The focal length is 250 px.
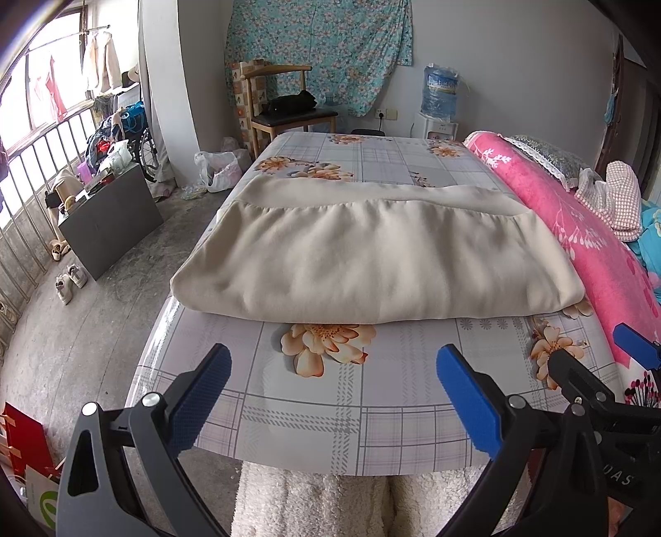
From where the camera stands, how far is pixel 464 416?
7.3 centimetres

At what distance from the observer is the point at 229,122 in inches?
61.23

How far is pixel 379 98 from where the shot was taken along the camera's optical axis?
1551 mm

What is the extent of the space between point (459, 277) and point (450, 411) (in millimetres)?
132

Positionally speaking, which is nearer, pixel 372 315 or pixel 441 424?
pixel 441 424

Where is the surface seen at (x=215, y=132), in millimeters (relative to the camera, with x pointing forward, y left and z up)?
(1430, 793, 1011)

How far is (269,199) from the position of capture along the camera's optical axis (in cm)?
35.5

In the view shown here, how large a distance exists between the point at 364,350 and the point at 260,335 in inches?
4.05

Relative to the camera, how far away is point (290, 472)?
16.6 centimetres

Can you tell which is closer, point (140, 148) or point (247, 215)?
point (247, 215)

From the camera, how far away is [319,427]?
7.26 inches

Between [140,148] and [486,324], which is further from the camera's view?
[140,148]

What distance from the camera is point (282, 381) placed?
8.36 inches

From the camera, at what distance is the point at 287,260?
10.91 inches

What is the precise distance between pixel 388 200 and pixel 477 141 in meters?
0.653

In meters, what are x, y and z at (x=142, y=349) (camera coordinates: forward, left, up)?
(0.724, 0.693, -0.263)

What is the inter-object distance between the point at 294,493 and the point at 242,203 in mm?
354
